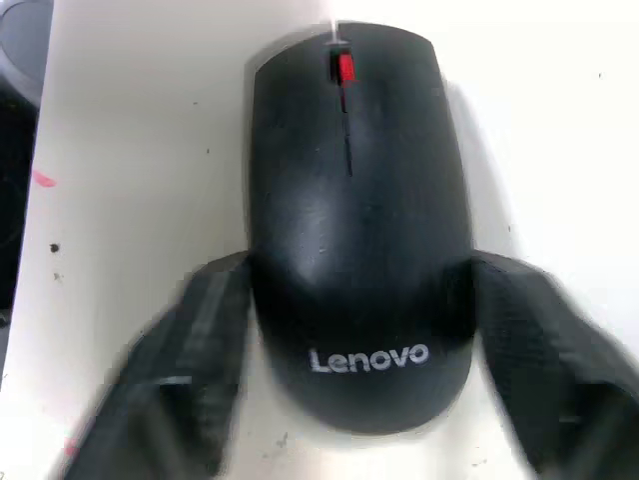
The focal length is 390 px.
Check whether the width of the mouse is under 0.041m.
Options: Yes | No
Answer:
No
